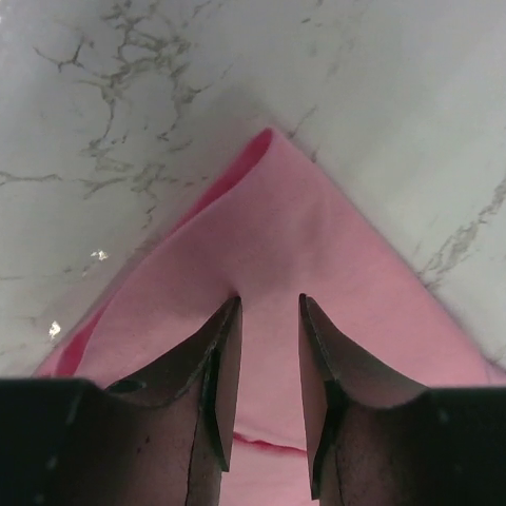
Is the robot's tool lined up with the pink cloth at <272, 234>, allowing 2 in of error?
yes
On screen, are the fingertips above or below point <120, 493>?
above
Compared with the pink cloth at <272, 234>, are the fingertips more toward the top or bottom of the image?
bottom
